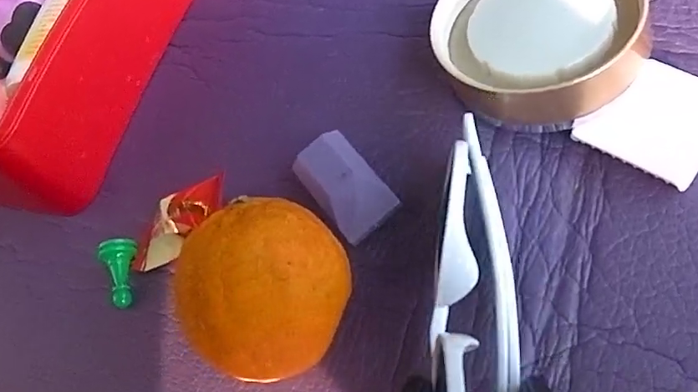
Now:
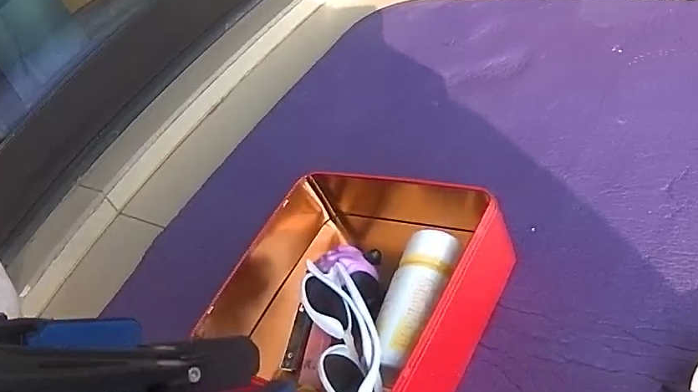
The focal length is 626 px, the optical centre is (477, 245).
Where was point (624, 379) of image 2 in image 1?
[346, 43]
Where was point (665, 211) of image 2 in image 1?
out of view
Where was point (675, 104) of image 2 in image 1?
out of view
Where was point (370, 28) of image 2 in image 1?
out of view
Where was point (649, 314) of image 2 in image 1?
out of view
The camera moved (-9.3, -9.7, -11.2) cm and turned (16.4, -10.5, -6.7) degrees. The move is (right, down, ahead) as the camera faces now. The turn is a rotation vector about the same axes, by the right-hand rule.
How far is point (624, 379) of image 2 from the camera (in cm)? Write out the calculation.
In image 1: (346, 43)
Lens distortion: too large to triangulate
Depth by eye ≈ 37.5 cm
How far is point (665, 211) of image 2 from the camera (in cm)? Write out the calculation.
In image 1: out of view, so can't triangulate
Depth by eye ≈ 45.4 cm
